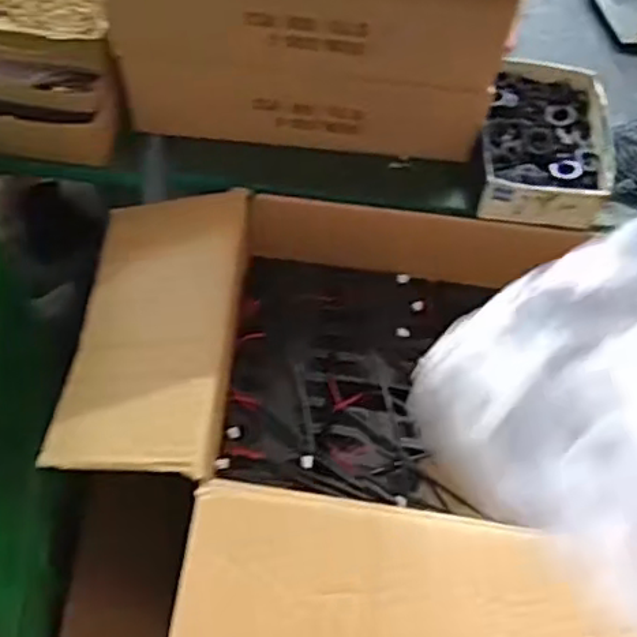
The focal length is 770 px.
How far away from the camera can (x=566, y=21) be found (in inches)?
33.21

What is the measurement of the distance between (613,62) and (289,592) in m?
0.624

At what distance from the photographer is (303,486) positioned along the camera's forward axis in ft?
2.258

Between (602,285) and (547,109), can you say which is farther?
(547,109)

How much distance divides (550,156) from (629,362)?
14.32 inches

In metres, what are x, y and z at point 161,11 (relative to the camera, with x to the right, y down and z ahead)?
(-0.126, -0.246, 0.601)

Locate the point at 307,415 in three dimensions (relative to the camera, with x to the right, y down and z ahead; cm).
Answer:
(-1.1, 8.9, 71.8)

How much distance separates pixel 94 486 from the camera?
105.7cm

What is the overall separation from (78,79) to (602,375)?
19.78 inches

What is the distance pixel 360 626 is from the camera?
1.823 feet

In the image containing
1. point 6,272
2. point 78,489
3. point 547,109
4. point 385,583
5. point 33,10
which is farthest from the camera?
point 78,489

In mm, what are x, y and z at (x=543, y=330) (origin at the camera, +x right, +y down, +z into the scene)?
(122, 6, 426)

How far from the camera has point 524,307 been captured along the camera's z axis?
0.423 m

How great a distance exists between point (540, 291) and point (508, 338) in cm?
3.4

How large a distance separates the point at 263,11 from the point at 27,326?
55.0cm

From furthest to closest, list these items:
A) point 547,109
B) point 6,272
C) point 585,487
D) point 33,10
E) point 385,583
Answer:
point 6,272 → point 547,109 → point 33,10 → point 385,583 → point 585,487

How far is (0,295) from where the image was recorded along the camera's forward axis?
875 mm

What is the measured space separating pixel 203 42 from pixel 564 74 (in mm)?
353

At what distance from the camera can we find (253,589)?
1.806 feet

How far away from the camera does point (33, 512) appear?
89.0cm

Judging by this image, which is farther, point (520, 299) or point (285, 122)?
point (285, 122)

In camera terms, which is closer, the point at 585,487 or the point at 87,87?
the point at 585,487

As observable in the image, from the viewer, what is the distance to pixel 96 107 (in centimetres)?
67.2
